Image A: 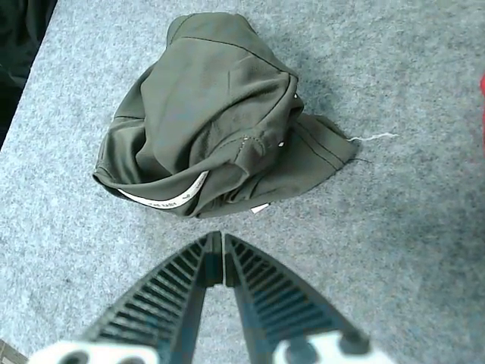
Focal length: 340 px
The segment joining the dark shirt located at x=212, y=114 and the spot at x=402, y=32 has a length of 6.0 inches.
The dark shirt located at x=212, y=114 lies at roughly 7.7 inches from the camera.
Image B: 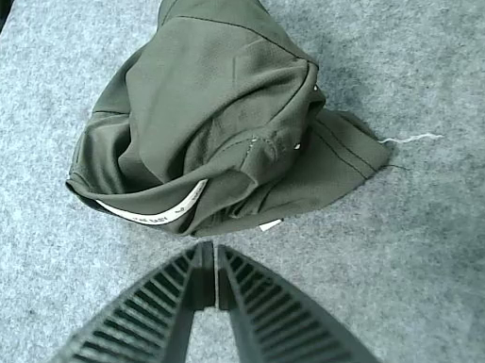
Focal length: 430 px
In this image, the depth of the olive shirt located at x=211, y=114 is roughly 7.8 inches.
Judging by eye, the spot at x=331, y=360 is 3.4 inches from the camera.
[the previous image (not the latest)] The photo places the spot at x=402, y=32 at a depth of 9.4 inches.
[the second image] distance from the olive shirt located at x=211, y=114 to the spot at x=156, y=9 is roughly 7.1 inches
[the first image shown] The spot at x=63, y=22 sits 15.6 inches from the camera.
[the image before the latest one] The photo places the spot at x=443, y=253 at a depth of 8.0 inches.
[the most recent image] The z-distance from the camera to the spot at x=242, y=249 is 10.2 inches.
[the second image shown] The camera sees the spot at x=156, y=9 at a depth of 13.2 inches.
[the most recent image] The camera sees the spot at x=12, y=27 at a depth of 15.9 inches.
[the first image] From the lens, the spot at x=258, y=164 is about 8.7 inches away.
